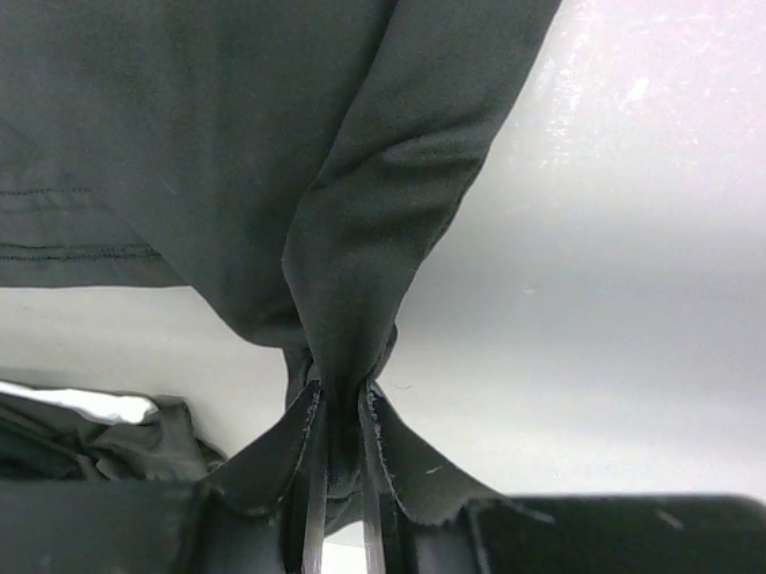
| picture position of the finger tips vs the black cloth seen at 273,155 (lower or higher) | lower |
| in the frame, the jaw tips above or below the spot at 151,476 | above |
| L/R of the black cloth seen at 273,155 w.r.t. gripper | left |
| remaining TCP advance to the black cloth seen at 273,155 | 51 mm |
